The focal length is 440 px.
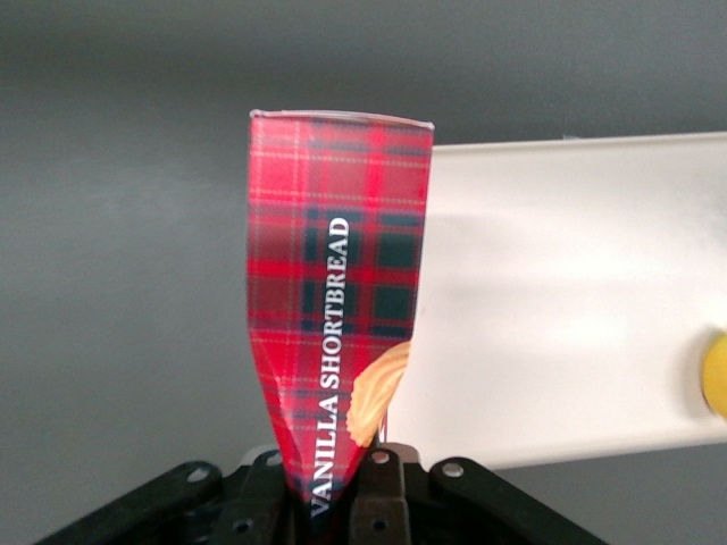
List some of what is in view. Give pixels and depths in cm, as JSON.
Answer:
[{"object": "box", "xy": [336, 295], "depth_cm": 10.1}]

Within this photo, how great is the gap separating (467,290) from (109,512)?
11.99 inches

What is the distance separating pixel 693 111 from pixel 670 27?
7.0 cm

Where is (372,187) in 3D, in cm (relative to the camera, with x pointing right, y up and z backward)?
(0.1, 2.0, -9.9)

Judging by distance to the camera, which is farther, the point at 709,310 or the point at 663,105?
the point at 709,310

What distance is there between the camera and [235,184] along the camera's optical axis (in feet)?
1.106

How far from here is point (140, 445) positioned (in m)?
0.351

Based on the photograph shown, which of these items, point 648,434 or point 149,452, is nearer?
point 149,452

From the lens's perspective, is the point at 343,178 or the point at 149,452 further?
the point at 149,452

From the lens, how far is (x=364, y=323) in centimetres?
10.2

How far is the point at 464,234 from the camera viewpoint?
0.358m

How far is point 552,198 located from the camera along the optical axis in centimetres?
36.2

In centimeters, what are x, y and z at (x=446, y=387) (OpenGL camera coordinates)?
(6.8, -9.2, -37.0)

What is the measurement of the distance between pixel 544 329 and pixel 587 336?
4.0 cm

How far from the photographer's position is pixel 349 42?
1.096 feet

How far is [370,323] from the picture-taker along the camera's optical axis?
0.102m

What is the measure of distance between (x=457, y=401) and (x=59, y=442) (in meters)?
0.320

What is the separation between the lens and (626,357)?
0.383 m
